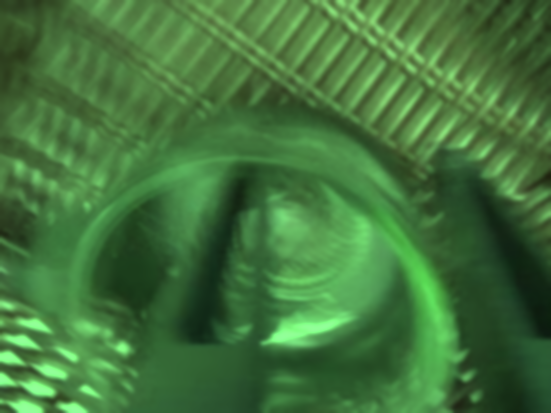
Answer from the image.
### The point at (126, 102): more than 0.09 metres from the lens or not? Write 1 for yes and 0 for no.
1

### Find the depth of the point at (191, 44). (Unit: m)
Approx. 0.18 metres.

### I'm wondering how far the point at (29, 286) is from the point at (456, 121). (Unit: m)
Approx. 0.14 metres.

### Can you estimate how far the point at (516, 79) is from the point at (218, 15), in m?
Approx. 0.09 metres.

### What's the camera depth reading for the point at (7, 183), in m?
Approx. 0.20 metres.

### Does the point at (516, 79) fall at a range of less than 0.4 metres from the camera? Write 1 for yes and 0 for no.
1

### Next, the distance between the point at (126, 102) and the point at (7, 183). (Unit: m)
Approx. 0.05 metres.

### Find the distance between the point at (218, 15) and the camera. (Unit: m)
Approx. 0.17 metres.

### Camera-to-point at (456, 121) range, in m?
Approx. 0.17 metres.

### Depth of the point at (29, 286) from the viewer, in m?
Approx. 0.20 metres.

